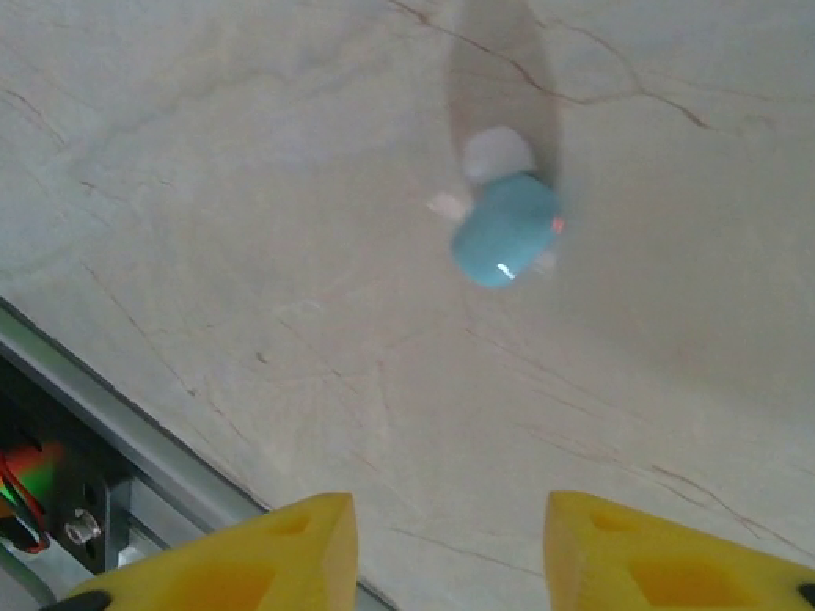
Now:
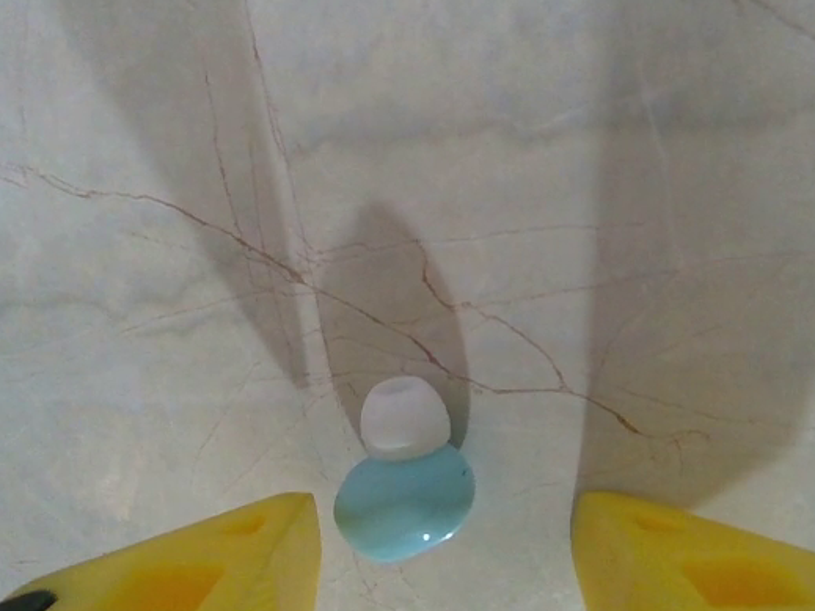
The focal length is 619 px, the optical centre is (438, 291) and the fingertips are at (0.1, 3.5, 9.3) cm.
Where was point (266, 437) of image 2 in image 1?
[394, 177]
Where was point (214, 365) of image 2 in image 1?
[357, 114]
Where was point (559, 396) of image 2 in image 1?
[635, 99]
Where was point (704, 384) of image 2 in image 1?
[763, 67]
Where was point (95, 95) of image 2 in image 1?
out of view
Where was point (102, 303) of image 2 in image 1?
[279, 72]
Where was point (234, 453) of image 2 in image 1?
[369, 197]
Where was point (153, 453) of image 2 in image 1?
[307, 206]
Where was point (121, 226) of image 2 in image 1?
out of view
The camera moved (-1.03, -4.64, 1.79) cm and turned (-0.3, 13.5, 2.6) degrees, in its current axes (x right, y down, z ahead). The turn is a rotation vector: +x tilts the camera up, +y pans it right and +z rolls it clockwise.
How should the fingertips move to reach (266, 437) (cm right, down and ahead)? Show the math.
In image 1: (394, 177)
Lens distortion: small
With the camera's turn undone = (394, 177) rotated by (0.3, -13.5, -2.6) degrees = (236, 174)
Disparity in y = 174 - 437 = -263 px
Pixels from centre = 174 - 291 = -117 px
Depth = (focal length * move down - pixels from centre * move ahead) / disparity = (619 * (-4.64) - (-117) * 1.79) / (-263) = (-2872.16 - (-209.43)) / (-263) = -2662.73 / (-263) = 10.1 cm
Right of the camera = (x - centre x) * depth / focal length = (266 - 438) * 10.1 / 619 = -2.8 cm
Down from the camera = (y - centre y) * depth / focal length = (437 - 291) * 10.1 / 619 = 2.4 cm
Offset = (right, down, depth) - fingertips = (-2.8, 2.4, 10.1) - (0.1, 3.5, 9.3) = (-2.9, -1.1, 0.8) cm
Between the fingers? maybe
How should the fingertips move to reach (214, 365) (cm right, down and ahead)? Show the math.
In image 1: (357, 114)
Lens distortion: small
With the camera's turn undone = (357, 114) rotated by (0.3, -13.5, -2.6) degrees = (192, 107)
Disparity in y = 107 - 365 = -258 px
Pixels from centre = 107 - 291 = -184 px
Depth = (focal length * move down - pixels from centre * move ahead) / disparity = (619 * (-4.64) - (-184) * 1.79) / (-258) = (-2872.16 - (-329.36)) / (-258) = -2542.8 / (-258) = 9.9 cm
Right of the camera = (x - centre x) * depth / focal length = (214 - 438) * 9.9 / 619 = -3.6 cm
Down from the camera = (y - centre y) * depth / focal length = (365 - 291) * 9.9 / 619 = 1.2 cm
Offset = (right, down, depth) - fingertips = (-3.6, 1.2, 9.9) - (0.1, 3.5, 9.3) = (-3.7, -2.3, 0.6) cm
Between the fingers? no
